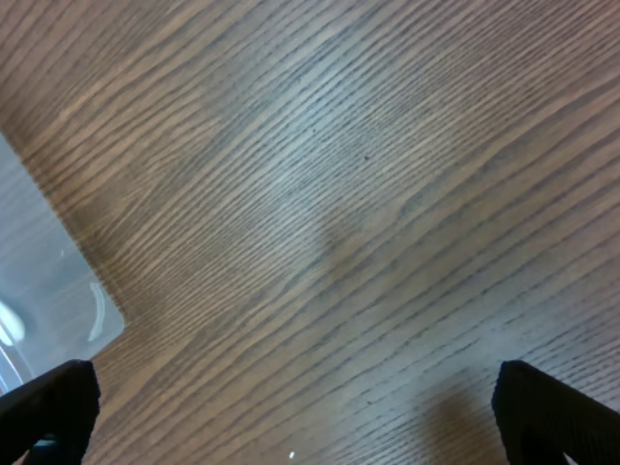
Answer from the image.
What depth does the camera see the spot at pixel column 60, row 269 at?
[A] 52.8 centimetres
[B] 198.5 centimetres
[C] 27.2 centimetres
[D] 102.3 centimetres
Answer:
C
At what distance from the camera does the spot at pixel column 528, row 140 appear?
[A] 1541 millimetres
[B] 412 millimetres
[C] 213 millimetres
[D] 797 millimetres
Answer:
C
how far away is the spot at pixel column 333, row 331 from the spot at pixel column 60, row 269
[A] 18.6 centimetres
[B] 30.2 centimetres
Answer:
A
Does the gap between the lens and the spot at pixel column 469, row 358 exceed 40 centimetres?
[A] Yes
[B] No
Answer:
B
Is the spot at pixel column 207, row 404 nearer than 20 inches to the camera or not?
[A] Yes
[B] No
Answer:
A
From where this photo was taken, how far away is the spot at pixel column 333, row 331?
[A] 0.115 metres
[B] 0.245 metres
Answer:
B
